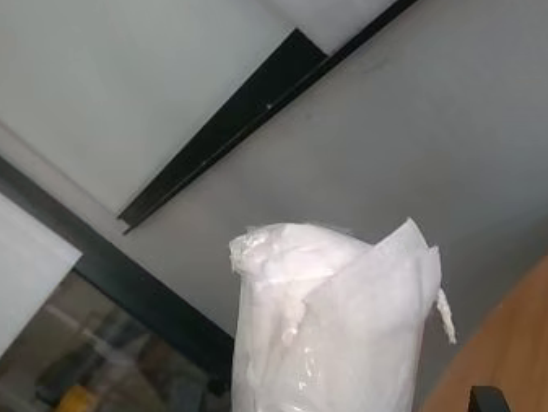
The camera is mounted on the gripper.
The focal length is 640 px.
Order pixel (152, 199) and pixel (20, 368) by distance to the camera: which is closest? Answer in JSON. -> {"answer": "pixel (152, 199)"}
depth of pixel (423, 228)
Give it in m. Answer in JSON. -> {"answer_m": 0.909}
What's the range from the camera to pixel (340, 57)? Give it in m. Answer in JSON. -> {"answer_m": 0.678}
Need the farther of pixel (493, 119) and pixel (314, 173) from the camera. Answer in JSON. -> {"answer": "pixel (314, 173)"}
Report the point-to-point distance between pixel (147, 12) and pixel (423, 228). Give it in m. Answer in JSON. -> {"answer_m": 0.479}
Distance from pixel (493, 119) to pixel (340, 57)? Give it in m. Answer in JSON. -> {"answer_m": 0.170}
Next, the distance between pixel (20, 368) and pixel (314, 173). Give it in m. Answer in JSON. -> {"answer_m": 2.652}
